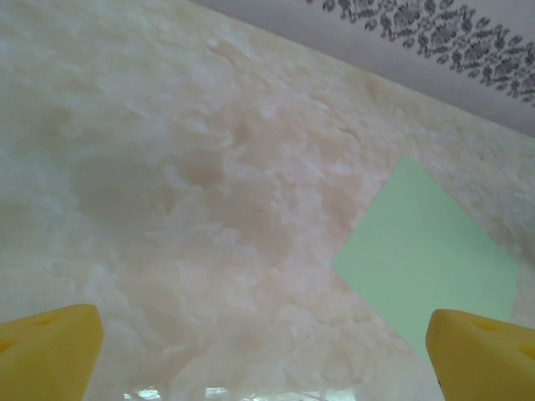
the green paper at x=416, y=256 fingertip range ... 276 millimeters
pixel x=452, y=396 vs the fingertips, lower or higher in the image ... lower
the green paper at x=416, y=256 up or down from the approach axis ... down
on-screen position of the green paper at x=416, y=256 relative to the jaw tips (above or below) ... above
